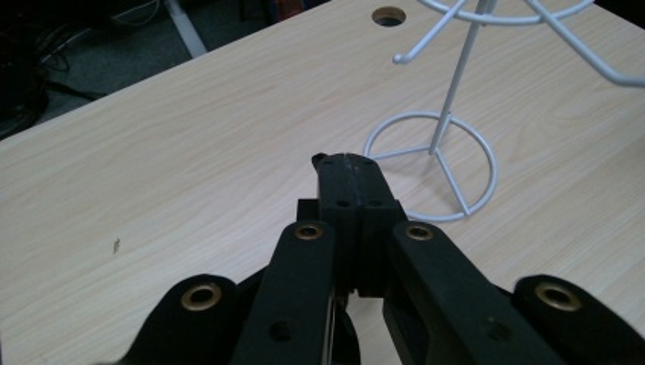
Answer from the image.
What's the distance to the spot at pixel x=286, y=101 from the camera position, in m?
0.410 m
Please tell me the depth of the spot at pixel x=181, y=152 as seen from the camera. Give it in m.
0.378 m
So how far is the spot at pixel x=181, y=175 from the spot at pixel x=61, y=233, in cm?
13.0 cm
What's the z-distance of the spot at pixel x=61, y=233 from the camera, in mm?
335 mm
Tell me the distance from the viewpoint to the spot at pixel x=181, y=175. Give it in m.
0.363 m
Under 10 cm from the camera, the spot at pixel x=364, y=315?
no
